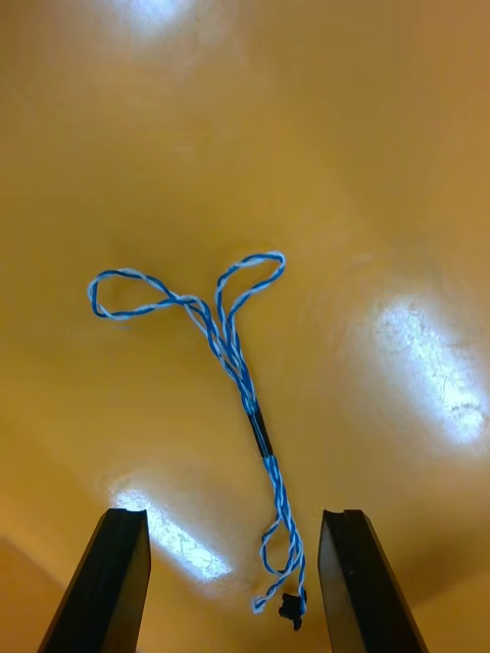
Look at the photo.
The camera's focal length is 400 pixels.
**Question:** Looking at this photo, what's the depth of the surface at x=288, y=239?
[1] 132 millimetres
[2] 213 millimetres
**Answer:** 1

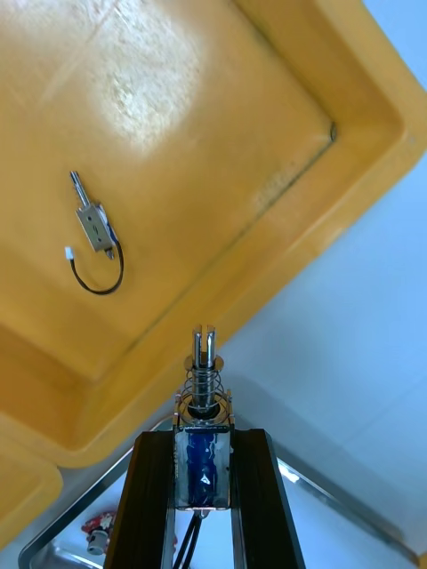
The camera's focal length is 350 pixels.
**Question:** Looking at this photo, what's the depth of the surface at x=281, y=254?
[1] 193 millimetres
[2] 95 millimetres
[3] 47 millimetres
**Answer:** 1

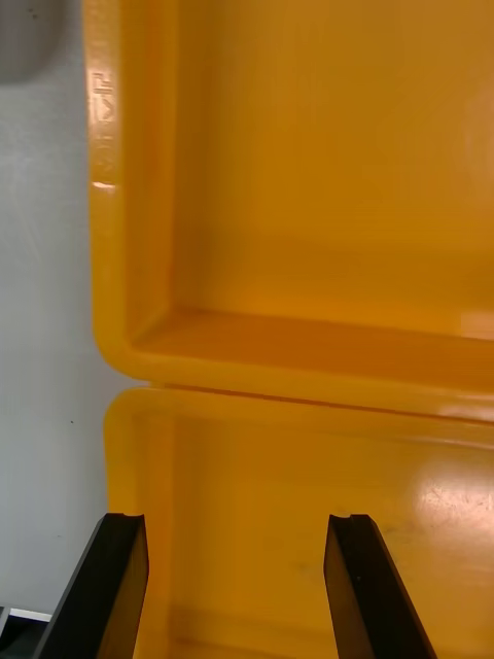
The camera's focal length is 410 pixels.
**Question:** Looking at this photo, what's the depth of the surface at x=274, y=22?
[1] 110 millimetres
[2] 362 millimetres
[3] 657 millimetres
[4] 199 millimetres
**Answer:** 4

